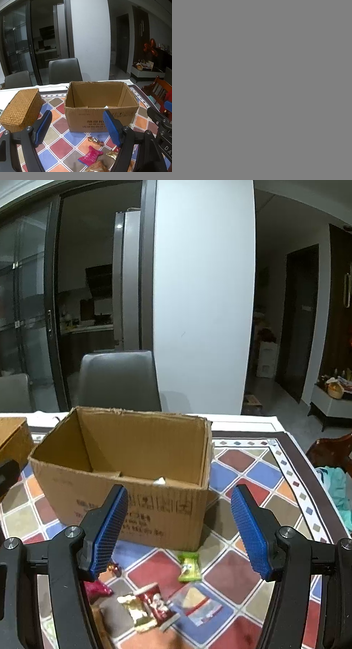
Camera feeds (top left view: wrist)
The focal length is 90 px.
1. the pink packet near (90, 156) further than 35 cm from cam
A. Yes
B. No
B
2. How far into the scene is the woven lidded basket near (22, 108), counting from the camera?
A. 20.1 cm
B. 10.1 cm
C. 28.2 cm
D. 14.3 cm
C
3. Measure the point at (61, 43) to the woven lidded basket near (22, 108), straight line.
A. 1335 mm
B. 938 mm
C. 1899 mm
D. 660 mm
A
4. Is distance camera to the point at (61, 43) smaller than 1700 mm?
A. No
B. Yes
B
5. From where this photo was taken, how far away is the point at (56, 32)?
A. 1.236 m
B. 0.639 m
A
